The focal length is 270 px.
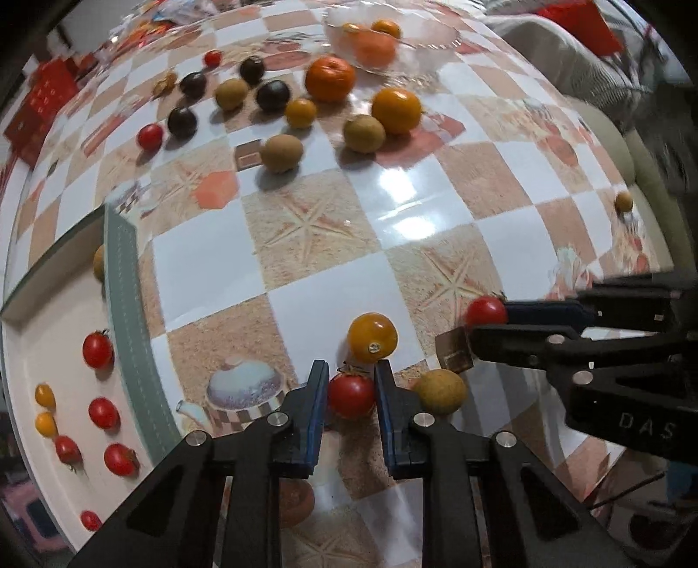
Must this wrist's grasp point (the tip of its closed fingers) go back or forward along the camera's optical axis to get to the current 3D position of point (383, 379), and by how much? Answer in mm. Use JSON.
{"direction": "back", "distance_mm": 26}

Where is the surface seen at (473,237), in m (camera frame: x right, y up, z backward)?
(0.076, 0.038, -0.153)

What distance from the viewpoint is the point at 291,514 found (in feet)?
0.375

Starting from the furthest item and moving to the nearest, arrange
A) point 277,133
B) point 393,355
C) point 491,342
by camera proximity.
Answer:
point 277,133
point 393,355
point 491,342

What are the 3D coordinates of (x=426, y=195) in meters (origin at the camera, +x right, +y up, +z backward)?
(0.047, 0.064, -0.156)

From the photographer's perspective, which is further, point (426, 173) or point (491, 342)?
point (426, 173)

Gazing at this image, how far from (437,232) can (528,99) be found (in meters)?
0.256

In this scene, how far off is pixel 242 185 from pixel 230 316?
8.2cm

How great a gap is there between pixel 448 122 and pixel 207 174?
0.607ft

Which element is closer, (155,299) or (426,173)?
(155,299)

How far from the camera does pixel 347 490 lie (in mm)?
121

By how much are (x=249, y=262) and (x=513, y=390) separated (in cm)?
17.4

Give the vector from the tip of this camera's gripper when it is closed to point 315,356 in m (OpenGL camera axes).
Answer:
(-0.018, 0.006, -0.002)

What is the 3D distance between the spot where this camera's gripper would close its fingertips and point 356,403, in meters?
0.023

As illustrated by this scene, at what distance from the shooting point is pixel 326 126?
16.1 centimetres

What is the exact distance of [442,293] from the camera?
0.474 feet

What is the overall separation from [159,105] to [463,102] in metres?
0.289

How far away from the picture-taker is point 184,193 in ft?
0.471

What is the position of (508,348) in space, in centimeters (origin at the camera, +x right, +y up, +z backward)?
(6.9, -2.2, -10.3)

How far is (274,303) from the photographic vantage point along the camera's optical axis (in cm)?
13.6

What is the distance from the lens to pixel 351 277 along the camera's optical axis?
14.2cm

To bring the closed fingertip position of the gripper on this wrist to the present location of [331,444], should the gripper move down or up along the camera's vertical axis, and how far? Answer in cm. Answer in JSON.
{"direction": "down", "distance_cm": 4.1}

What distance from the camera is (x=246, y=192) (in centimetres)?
14.7

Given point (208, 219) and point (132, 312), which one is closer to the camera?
point (132, 312)

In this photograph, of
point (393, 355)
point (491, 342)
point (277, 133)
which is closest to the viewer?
point (491, 342)

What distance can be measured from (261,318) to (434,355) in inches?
3.69

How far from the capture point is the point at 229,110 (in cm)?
16.0
